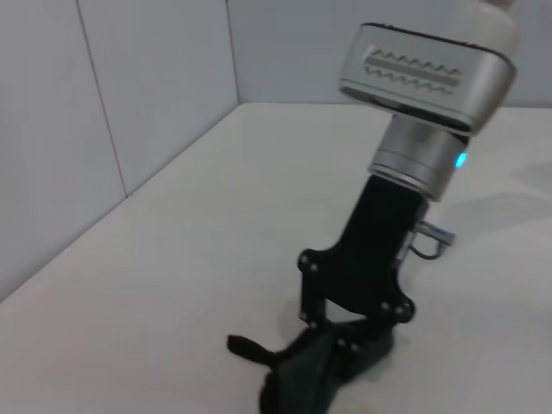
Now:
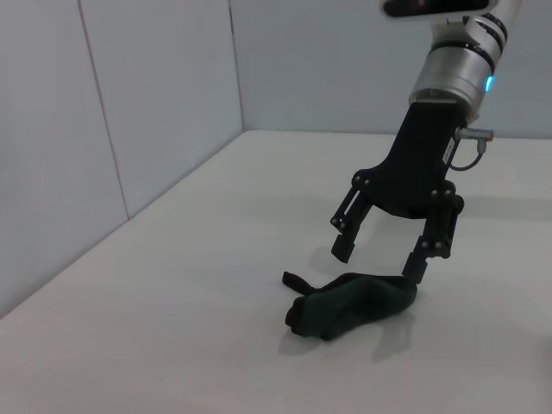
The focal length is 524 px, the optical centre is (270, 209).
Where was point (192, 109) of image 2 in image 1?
[187, 81]
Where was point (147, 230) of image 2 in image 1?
[147, 208]
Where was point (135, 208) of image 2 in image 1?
[133, 185]
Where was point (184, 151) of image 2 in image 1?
[180, 125]
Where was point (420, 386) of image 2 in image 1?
[434, 363]
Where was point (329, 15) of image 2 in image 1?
out of view
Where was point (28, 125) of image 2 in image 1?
[20, 101]
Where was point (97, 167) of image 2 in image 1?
[92, 144]
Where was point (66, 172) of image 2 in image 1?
[62, 150]
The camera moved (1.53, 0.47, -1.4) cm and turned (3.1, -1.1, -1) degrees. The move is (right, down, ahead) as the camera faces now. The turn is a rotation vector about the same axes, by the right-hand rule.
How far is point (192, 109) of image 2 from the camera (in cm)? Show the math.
Same point in image 1: (187, 81)
Lens distortion: small
With the camera's turn undone = (187, 81) rotated by (-3.1, 1.1, 1) degrees = (200, 110)
Parallax in x = 200 - 192 = 8 px, too small to triangulate
Depth by eye ~ 82.8 cm
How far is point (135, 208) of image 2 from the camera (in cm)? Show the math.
Same point in image 1: (133, 185)
Lens distortion: small
With the camera's turn undone = (133, 185) rotated by (-3.1, 1.1, 1) degrees = (144, 211)
Parallax in x = 144 - 135 = 9 px, too small to triangulate
Depth by eye ~ 71.9 cm
